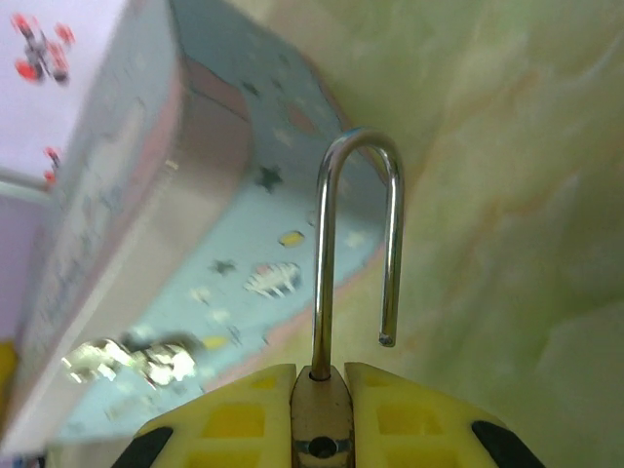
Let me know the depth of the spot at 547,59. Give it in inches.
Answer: 3.9 inches.
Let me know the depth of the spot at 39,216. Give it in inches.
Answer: 28.5 inches.
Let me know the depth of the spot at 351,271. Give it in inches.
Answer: 5.0 inches.
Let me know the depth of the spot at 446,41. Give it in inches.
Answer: 4.9 inches.
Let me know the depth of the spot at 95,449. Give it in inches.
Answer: 10.9 inches.
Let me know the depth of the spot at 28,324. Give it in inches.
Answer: 6.7 inches.
